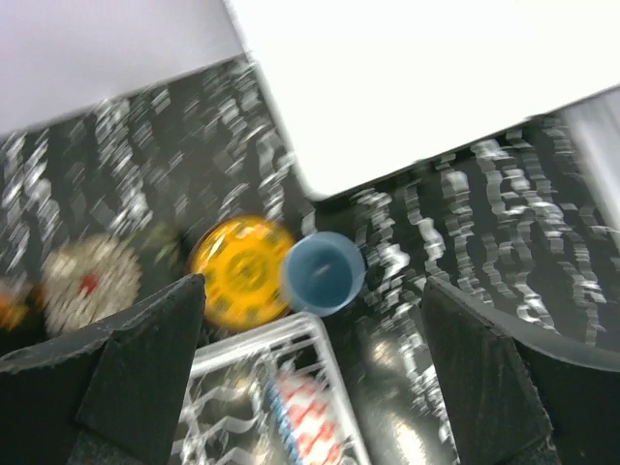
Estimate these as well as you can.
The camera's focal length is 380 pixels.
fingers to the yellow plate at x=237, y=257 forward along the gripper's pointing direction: 22 cm.
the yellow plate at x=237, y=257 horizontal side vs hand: Left.
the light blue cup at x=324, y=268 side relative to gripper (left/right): Right.
